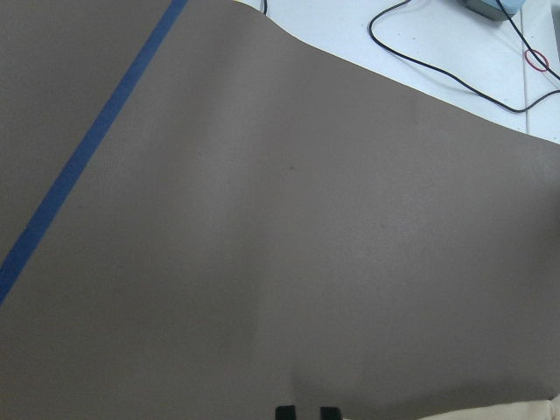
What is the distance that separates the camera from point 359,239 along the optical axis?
262mm

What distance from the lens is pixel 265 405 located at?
0.206m

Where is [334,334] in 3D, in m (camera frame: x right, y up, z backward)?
(0.031, -0.069, -0.231)

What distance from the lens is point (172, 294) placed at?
0.217 metres

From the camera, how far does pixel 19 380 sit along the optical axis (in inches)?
7.19

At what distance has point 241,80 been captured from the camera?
0.955ft

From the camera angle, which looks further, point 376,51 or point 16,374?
point 376,51

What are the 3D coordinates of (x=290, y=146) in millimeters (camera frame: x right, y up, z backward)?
(7, 45, -279)

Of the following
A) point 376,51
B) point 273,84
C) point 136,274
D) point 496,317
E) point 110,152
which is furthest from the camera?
point 376,51

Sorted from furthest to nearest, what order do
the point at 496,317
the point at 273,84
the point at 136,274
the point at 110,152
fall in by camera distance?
the point at 273,84 > the point at 496,317 > the point at 110,152 > the point at 136,274

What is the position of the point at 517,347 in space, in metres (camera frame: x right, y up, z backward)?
(0.151, -0.086, -0.259)

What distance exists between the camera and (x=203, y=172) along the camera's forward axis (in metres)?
0.252

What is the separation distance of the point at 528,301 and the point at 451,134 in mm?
136

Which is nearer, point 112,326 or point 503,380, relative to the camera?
point 112,326

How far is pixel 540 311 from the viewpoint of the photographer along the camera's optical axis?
275mm

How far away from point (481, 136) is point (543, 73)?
35.4cm

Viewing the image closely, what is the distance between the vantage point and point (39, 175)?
0.224 meters

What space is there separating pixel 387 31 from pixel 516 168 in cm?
28.7

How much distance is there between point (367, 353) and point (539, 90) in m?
0.517

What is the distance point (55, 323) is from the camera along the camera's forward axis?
0.196 m

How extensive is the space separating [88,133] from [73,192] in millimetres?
40

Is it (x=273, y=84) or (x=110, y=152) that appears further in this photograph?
(x=273, y=84)

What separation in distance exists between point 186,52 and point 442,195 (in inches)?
8.29
